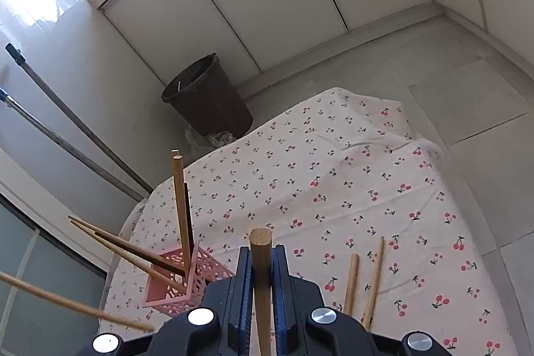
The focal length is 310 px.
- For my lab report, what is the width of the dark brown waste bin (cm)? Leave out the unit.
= 21.5
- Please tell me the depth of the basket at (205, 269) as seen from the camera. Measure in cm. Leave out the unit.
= 34.0
